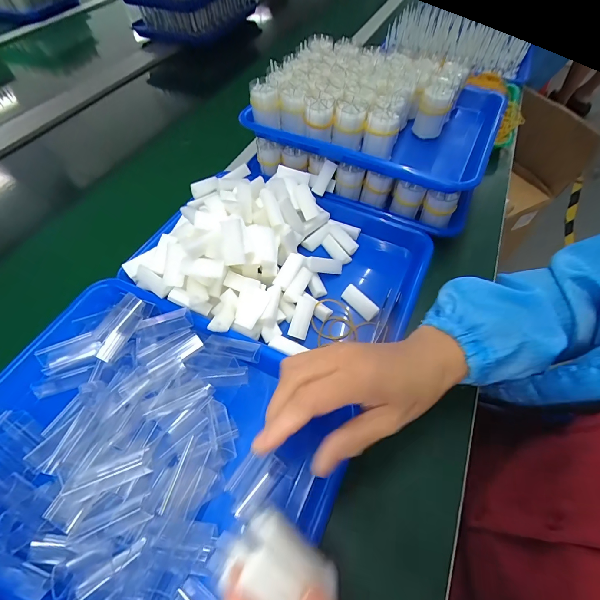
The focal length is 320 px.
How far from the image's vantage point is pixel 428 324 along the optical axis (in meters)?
0.283

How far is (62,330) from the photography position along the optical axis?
341mm

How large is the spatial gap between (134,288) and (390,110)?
36.7 centimetres

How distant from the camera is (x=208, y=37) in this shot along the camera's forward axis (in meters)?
0.827

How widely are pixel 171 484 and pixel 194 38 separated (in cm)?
100.6

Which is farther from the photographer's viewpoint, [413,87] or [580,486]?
[413,87]

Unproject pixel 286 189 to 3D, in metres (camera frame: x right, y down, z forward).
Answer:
(-0.017, -0.141, 0.407)

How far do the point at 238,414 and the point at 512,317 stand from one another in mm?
255

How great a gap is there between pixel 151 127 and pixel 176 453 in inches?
44.98

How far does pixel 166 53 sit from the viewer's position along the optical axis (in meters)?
0.849

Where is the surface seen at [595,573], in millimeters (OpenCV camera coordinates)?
(152, 141, 165)

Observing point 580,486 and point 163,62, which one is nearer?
point 580,486

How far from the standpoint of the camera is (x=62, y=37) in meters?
1.012

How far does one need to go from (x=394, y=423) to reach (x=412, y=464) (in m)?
0.168

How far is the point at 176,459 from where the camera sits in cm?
27.4

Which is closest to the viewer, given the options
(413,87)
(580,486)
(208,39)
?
(580,486)

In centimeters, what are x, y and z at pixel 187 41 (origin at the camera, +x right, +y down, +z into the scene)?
(-29.1, -66.7, 82.4)

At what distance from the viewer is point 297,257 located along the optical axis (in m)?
0.376

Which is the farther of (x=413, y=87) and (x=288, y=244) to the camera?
(x=413, y=87)

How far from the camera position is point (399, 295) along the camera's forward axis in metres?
0.382

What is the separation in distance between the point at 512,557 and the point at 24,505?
365mm

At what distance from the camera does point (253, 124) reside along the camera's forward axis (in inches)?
16.87

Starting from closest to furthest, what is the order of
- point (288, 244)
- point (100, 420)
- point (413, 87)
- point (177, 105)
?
point (100, 420)
point (288, 244)
point (413, 87)
point (177, 105)
